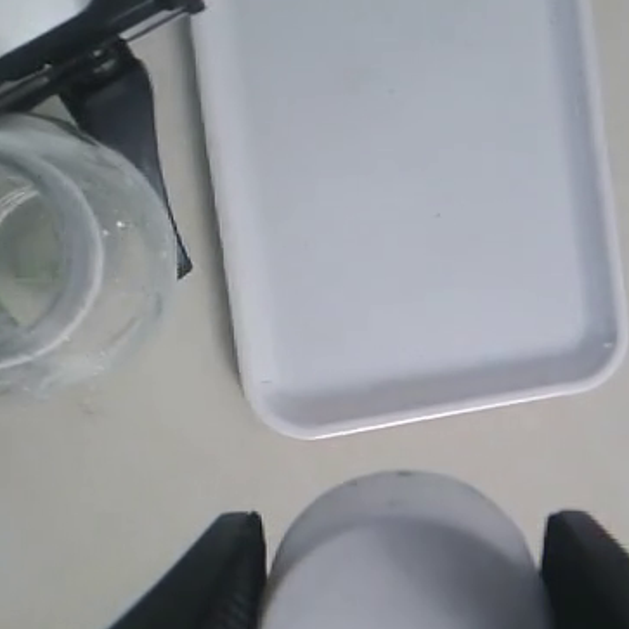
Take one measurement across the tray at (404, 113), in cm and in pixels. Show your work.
Physical size ≈ 19.5 cm
Edges: (216, 202), (605, 157)
Size in the image = √((605 − 216)² + (202 − 157)²) = 392 px
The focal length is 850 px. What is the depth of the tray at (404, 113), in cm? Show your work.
Distance from the camera = focal length × physical size ÷ size in the image = 850 × 19.5 ÷ 392 = 42.3 cm
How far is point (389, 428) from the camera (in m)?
0.404
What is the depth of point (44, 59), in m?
0.259
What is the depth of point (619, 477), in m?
0.437
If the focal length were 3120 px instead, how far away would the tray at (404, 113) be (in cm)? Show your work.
Distance from the camera = focal length × physical size ÷ size in the image = 3120 × 19.5 ÷ 392 = 155.2 cm
